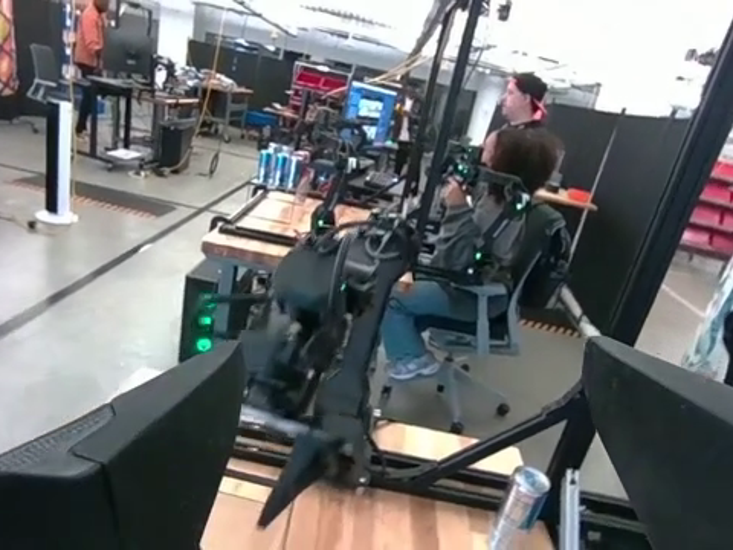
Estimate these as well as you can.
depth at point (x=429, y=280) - 205 cm.
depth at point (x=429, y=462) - 82 cm.
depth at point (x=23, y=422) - 193 cm.
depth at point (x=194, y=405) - 8 cm.
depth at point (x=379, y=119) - 343 cm.
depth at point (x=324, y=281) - 45 cm.
